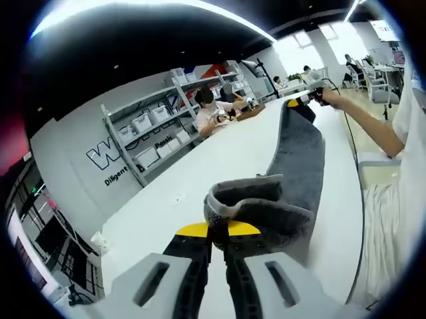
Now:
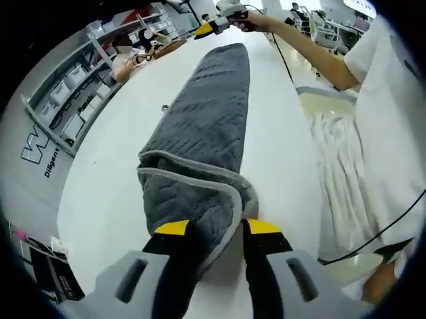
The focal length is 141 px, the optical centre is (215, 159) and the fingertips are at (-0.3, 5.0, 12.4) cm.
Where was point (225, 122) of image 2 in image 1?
[306, 196]
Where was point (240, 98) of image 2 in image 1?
[318, 176]
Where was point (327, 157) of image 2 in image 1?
[372, 221]
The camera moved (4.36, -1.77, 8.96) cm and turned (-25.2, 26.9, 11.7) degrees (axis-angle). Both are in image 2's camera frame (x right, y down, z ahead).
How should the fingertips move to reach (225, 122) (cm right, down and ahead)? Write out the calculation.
Match in image 1: (306, 196)
Lens distortion: too large to triangulate
Depth by eye ~ 21.3 cm
Right of the camera = (x - centre x) * depth / focal length = (225 - 215) * 21.3 / 141 = 1.5 cm
Down from the camera = (y - centre y) * depth / focal length = (122 - 159) * 21.3 / 141 = -5.6 cm
Offset = (right, down, depth) - fingertips = (1.5, -5.6, 21.3) - (-0.3, 5.0, 12.4) = (1.8, -10.6, 8.9) cm
Would closing now pinch that exact spot? no
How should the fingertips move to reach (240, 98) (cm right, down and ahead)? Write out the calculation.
Match in image 1: (318, 176)
Lens distortion: too large to triangulate
Depth by eye ~ 23.8 cm
Right of the camera ~ 4.6 cm
Down from the camera ~ -11.1 cm
Offset = (right, down, depth) - fingertips = (4.6, -11.1, 23.8) - (-0.3, 5.0, 12.4) = (4.9, -16.1, 11.4) cm
Would closing now pinch that exact spot? no
